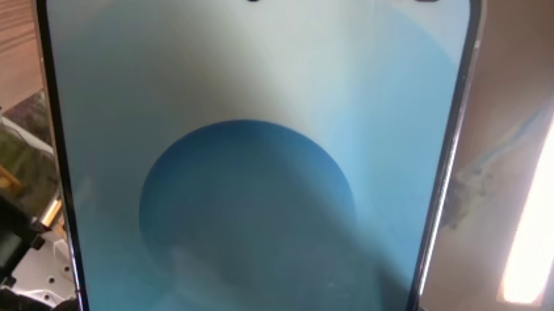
(1) Checking: how far is the phone @ (244, 201) from my camera right now?
Solution: The distance from the camera to the phone @ (244, 201) comes out to 7.7 centimeters.
(2) What's the distance from my viewpoint to the spot at (238, 163)?
Solution: From the lens, the spot at (238, 163) is about 7.5 centimeters away.
(3) Could you tell me how far apart the phone @ (244, 201) and the spot at (238, 163) really are?
Solution: The distance of the phone @ (244, 201) from the spot at (238, 163) is about 0.7 centimeters.
(4) Need to know if the spot at (481, 180) is further from the camera than the spot at (126, 12). Write 1 for yes and 0 for no.
Solution: 1
(5) How far is the spot at (481, 180) located from the spot at (389, 238)?
Solution: A string stretched from the spot at (481, 180) to the spot at (389, 238) would measure 266.2 centimeters.
(6) Guess how far the spot at (389, 238) is from the lens.
Solution: The z-distance from the camera to the spot at (389, 238) is 8.0 centimeters.
